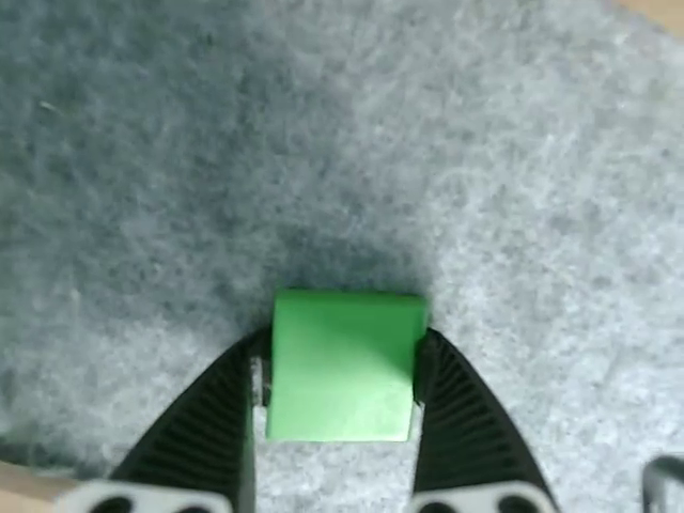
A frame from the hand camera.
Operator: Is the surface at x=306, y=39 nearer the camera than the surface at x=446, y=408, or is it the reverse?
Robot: surface at x=446, y=408
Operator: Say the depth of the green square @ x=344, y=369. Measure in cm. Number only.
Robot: 11.7
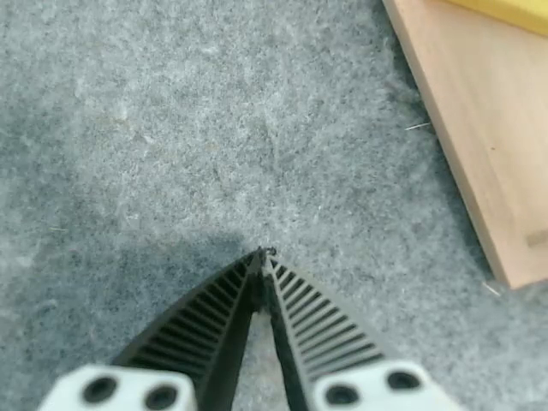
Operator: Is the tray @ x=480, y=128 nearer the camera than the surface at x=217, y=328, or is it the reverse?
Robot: surface at x=217, y=328
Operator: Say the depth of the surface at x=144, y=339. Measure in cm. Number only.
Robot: 8.9
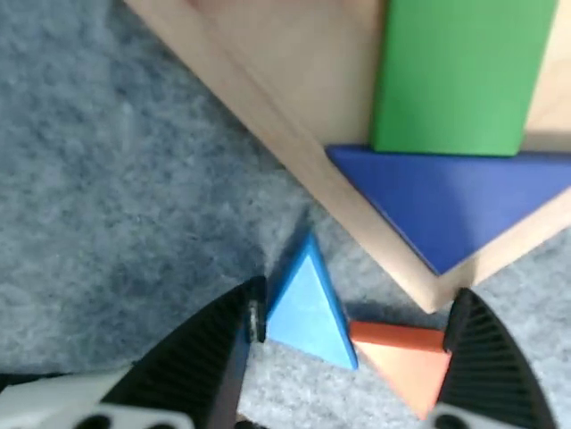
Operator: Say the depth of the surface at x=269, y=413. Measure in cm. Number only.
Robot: 14.5
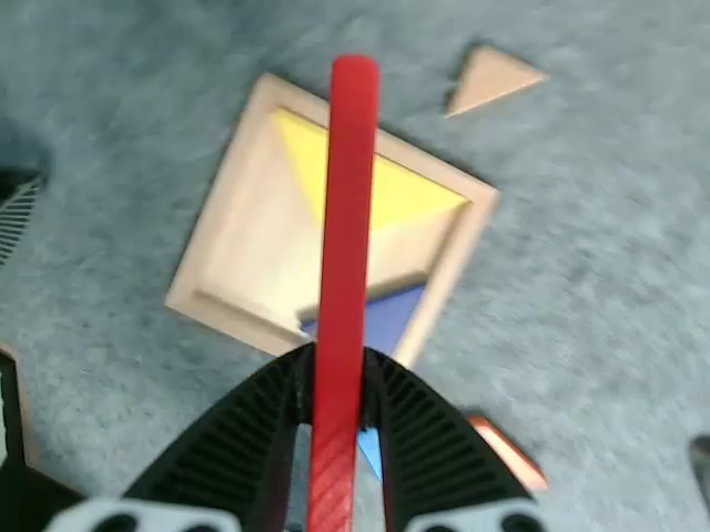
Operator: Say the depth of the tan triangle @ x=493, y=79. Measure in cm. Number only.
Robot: 22.6
